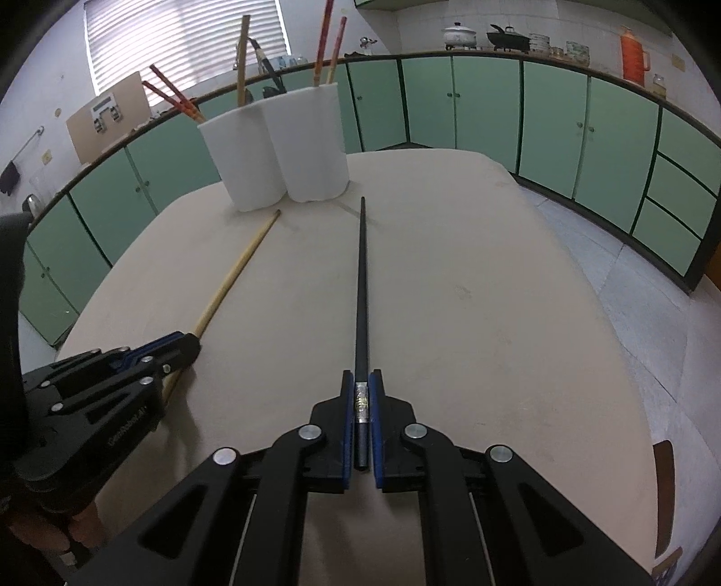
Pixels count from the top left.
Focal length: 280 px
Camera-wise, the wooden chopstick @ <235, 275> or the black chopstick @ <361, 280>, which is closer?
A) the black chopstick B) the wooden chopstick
A

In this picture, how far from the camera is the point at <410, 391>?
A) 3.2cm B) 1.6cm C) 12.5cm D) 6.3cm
C

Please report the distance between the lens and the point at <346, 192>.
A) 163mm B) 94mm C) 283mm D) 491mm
C

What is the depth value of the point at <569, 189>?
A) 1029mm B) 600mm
A

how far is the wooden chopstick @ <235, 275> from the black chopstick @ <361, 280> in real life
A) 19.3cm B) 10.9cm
B

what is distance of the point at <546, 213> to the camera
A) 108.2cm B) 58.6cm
A

